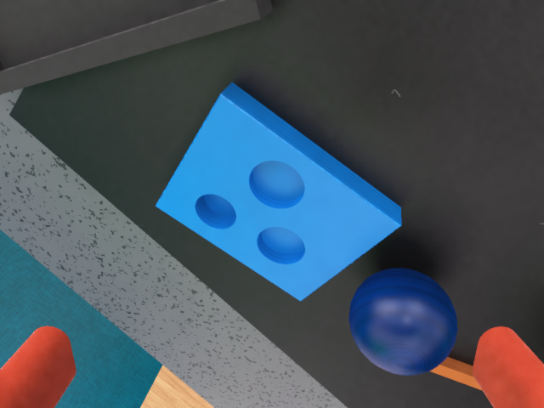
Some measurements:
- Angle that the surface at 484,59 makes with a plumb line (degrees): 90 degrees
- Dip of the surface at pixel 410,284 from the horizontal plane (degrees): 89 degrees
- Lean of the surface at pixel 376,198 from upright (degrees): 0 degrees
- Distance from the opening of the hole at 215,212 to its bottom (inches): 0.4 inches
